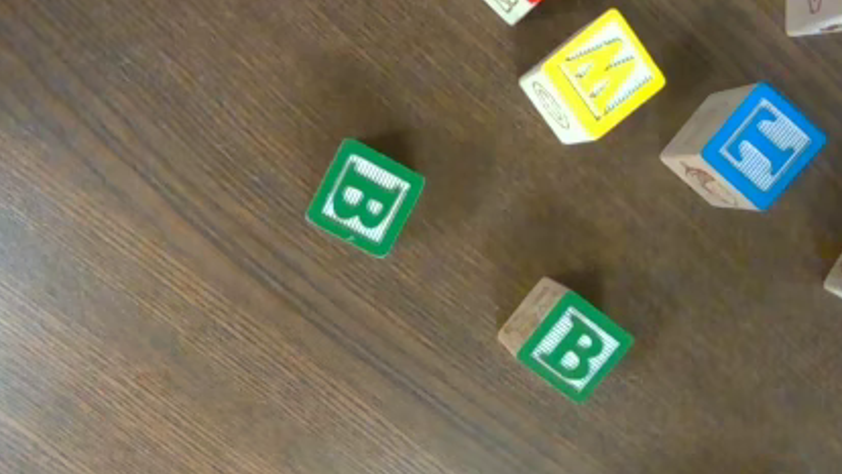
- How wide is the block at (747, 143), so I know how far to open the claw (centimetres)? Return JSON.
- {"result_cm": 3.9}
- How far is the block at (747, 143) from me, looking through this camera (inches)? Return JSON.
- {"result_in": 8.4}
